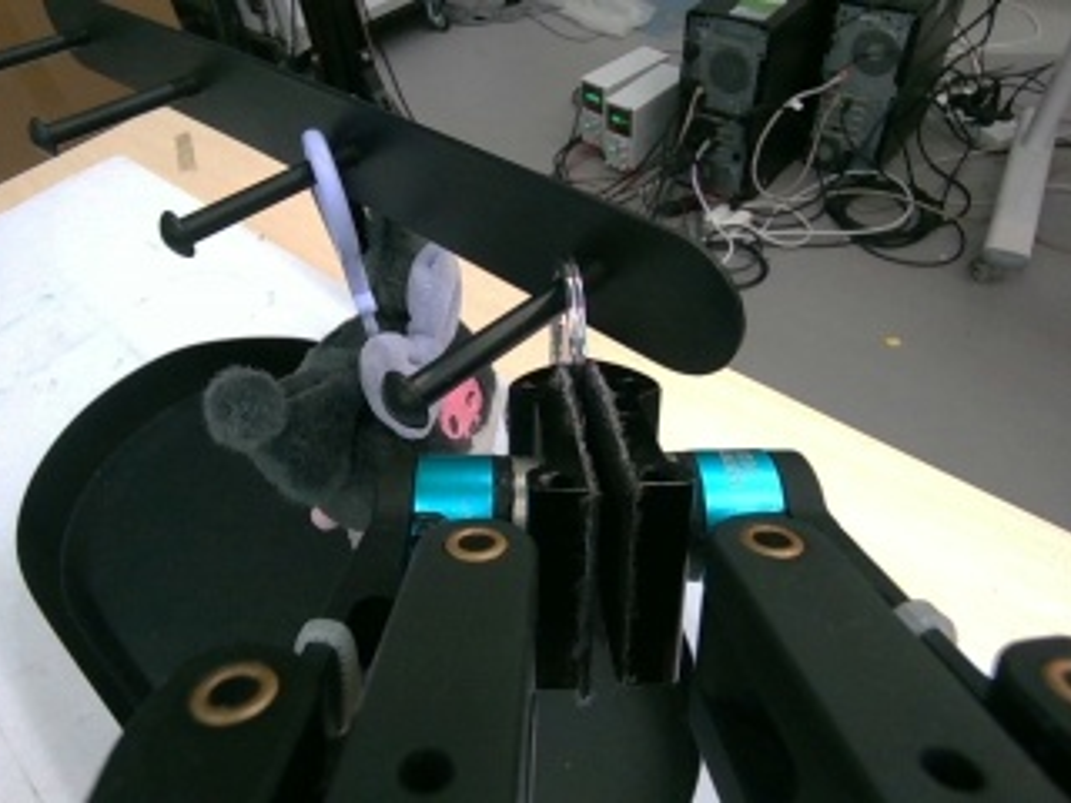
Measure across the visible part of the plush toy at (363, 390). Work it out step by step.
Real size ≈ 6.5 cm
Endpoints: (275, 483), (460, 290)
Size in pixels = √((460 - 275)² + (483 - 290)²) = 267 px
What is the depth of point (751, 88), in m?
1.324
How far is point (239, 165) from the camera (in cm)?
55.1
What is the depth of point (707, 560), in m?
0.071
